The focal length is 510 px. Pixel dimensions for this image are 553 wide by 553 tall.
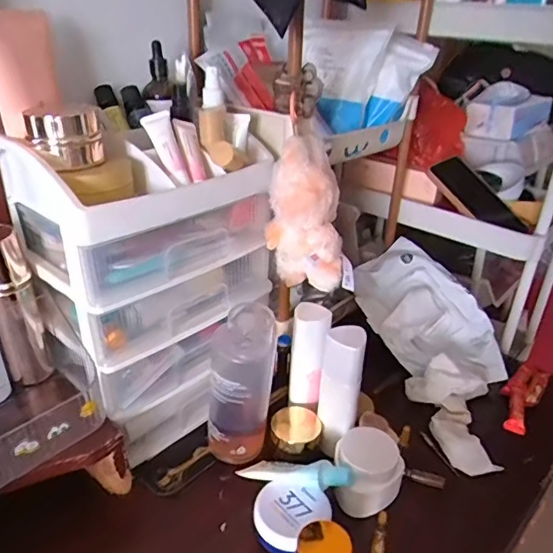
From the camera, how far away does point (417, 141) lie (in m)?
0.78

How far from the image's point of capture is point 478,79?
0.97 m

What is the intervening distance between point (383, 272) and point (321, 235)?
0.26 m

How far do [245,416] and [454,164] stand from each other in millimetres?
493

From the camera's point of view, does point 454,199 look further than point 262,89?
Yes

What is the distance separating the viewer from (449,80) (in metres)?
0.97

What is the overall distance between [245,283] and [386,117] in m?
0.29

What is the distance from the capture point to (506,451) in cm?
58.0

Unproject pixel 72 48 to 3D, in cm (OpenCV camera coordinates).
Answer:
(-21.1, -23.5, 52.5)

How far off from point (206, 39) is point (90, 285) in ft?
1.12

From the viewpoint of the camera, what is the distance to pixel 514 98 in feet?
2.94

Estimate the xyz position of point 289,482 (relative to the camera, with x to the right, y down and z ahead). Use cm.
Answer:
(1.3, 20.2, 49.7)

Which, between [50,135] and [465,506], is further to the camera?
[465,506]

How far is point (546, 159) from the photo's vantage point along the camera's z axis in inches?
36.77

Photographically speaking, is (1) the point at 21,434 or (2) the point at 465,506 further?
(2) the point at 465,506

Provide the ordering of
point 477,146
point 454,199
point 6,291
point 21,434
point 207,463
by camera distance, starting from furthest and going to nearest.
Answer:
point 477,146, point 454,199, point 207,463, point 6,291, point 21,434

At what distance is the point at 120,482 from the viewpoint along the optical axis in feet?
1.66

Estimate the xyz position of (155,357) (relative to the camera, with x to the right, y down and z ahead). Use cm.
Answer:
(-12.9, 8.6, 54.1)

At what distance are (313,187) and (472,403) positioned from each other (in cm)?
34.7

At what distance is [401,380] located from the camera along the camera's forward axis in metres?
0.68

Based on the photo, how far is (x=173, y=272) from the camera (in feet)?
1.62

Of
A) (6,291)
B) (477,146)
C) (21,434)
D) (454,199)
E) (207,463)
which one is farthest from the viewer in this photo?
(477,146)

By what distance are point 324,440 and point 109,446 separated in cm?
22.9
